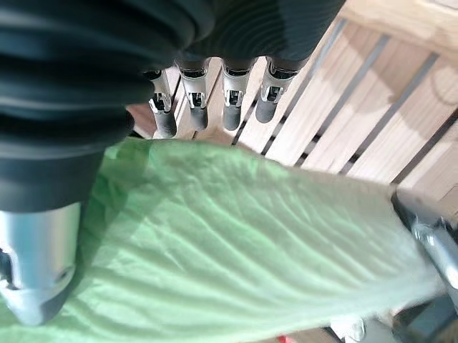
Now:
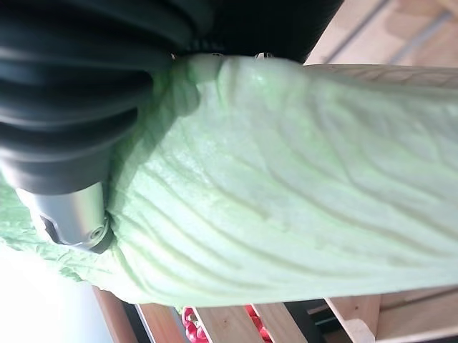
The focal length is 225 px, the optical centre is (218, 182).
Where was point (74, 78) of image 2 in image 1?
on the gripper
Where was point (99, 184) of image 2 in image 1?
moved
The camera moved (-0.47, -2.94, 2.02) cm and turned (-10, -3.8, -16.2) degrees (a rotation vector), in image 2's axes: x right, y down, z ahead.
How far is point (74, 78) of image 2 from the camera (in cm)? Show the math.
Match in image 1: it moves with the camera, so can't triangulate
Depth by eye ≈ 4.8 cm
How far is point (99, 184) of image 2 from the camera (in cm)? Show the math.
Match in image 1: it moved, so can't triangulate
Depth by eye ≈ 7.0 cm
